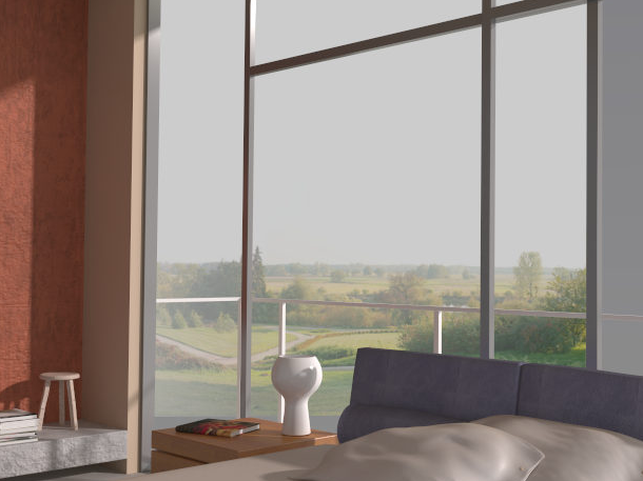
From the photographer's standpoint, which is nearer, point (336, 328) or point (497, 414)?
point (497, 414)

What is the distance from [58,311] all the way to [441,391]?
340cm

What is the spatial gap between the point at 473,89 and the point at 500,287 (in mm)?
4996

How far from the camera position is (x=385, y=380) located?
3.80 m

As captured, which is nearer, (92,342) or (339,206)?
(92,342)

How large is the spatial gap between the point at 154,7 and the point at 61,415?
267 centimetres

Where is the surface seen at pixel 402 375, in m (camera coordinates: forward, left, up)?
(3.74, -0.32, -0.54)

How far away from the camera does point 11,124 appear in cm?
599

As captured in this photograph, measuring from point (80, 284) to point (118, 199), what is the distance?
2.29 ft

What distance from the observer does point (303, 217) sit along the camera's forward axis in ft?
75.2

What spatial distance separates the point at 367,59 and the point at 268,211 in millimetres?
4492

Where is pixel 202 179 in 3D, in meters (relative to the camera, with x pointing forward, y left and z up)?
(22.82, 2.87, 1.48)

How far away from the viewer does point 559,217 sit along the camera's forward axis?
23269mm

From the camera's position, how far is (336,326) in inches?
902

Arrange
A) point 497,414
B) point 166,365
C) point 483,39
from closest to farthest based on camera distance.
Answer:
point 497,414, point 483,39, point 166,365

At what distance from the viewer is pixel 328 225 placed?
22.9 metres

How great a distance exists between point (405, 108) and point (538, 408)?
66.6 feet

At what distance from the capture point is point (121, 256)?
597 cm

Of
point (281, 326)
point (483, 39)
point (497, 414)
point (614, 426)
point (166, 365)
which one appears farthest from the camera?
point (166, 365)

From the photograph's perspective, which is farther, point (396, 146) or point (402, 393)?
point (396, 146)

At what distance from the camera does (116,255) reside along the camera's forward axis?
237 inches

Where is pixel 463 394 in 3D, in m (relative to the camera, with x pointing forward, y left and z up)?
(3.50, -0.53, -0.58)

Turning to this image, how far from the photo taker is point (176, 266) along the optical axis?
22725 mm
